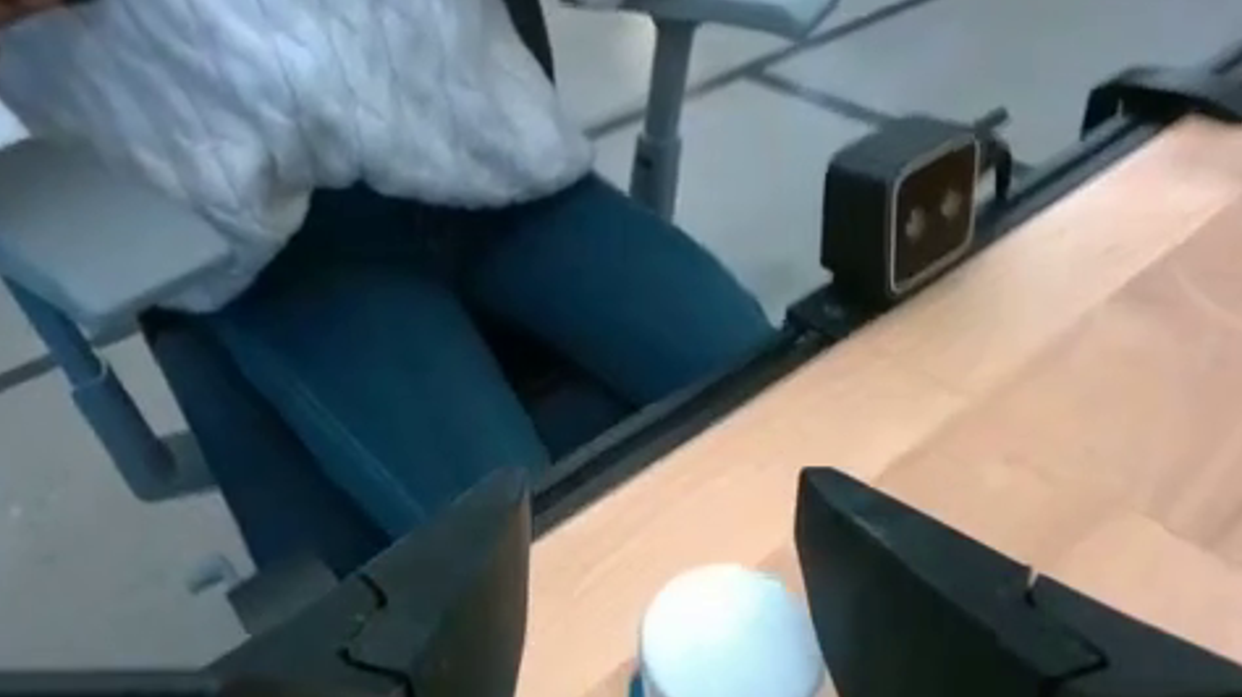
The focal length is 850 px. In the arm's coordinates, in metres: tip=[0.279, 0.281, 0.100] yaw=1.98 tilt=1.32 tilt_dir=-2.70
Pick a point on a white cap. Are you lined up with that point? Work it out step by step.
White cap: pixel (732, 677)
Spot straight below the gripper: below the image
Error right in the image: about 0.006 m
Error up in the image: about -0.019 m, ignoring height (the point only appears above the landing spot because of the viewpoint)
Image right, in the arm's axes = (cos(yaw), sin(yaw)) = (cos(1.98), sin(1.98)) = (-0.398, 0.917)
Image up, in the arm's axes = (-sin(yaw), cos(yaw)) = (-0.917, -0.398)
Move = error right * image right + error up * image up = 0.006 * (-0.398, 0.917) + (-0.019) * (-0.917, -0.398) = (0.015, 0.013) m
Target = tip + move = (0.279, 0.281) + (0.015, 0.013) = (0.294, 0.294) m
Length of the move = sqrt(0.015^2 + 0.013^2) = 0.01985 m
Lined up (within 0.02 m)? 0.01985 < 0.02, so yes
